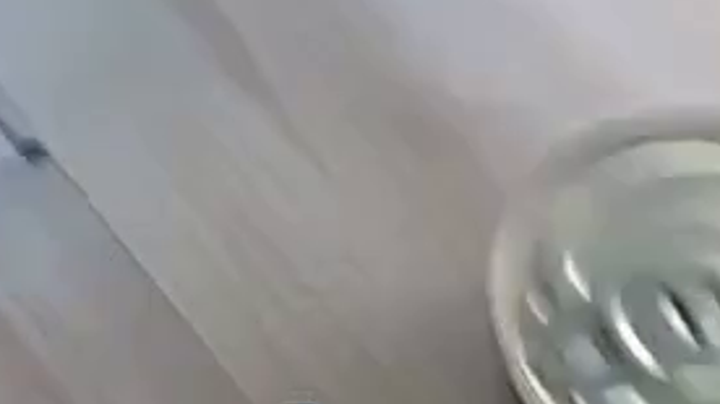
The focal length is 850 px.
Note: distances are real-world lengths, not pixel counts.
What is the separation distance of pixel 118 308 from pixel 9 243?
0.059m

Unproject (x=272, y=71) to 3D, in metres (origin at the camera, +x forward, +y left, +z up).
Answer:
(0.248, 0.022, 0.035)

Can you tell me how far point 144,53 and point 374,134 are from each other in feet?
0.224

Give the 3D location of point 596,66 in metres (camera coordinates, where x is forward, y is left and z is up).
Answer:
(0.239, -0.067, 0.039)

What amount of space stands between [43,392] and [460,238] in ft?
0.721

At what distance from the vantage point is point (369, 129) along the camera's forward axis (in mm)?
234

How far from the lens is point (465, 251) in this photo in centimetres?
20.9

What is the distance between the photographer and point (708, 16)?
247 mm

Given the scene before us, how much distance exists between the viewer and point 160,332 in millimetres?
372

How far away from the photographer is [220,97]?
24.4 cm

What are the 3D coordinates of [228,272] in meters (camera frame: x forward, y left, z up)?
(0.214, 0.030, -0.017)

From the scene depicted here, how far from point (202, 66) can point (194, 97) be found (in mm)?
11

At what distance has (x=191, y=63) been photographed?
25.2 cm

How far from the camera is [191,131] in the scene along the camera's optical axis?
0.238 metres

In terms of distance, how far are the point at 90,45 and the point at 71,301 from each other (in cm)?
15.7

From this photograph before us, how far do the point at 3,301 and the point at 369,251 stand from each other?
9.00 inches

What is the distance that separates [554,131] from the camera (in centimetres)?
22.7

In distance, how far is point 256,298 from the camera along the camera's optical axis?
20.9cm
